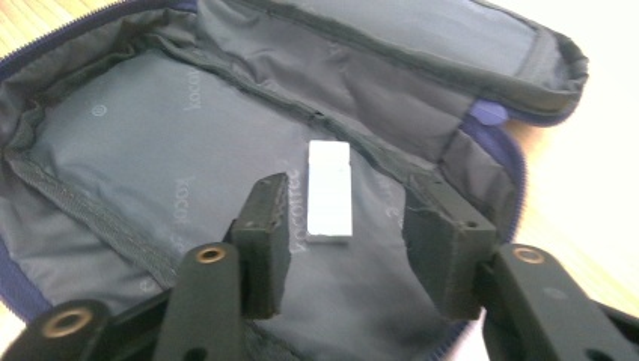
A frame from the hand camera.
In this image, the depth of the small white block at pixel (329, 193) is roughly 13 cm.
The picture puts point (421, 54) at a depth of 14 cm.
As far as I can tell, point (125, 221) is 14 cm from the camera.
Between point (152, 42) and point (397, 241), the one closer to the camera is point (397, 241).
The depth of point (525, 109) is 13 cm.
